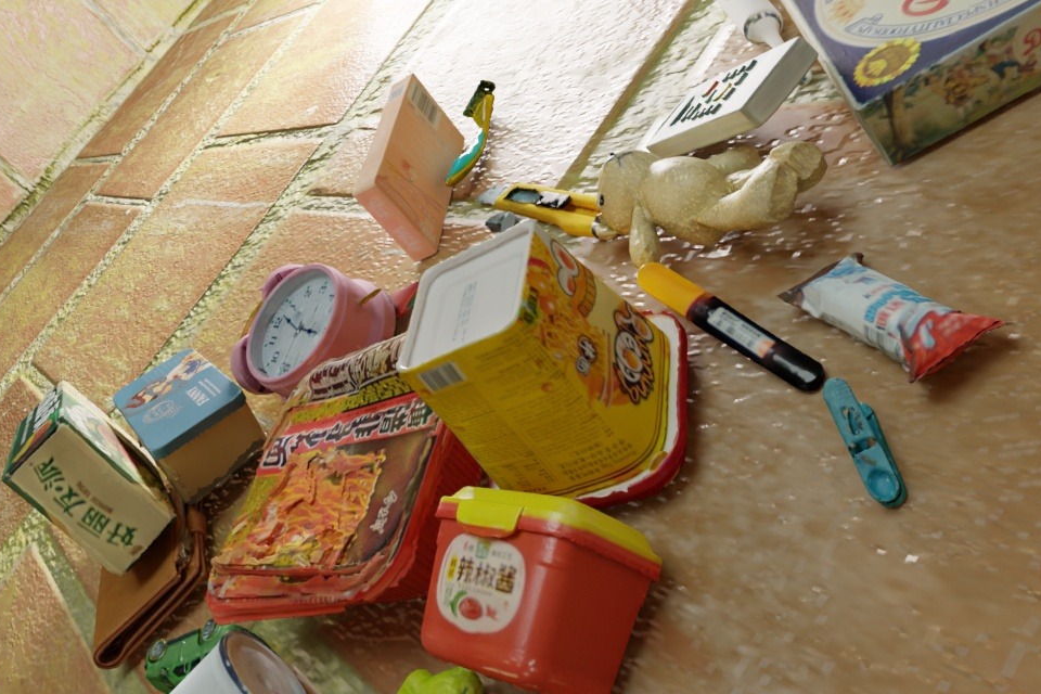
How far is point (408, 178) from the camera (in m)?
0.829
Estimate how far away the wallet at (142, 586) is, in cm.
76.2
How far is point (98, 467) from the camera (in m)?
0.778
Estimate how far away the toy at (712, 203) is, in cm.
56.1
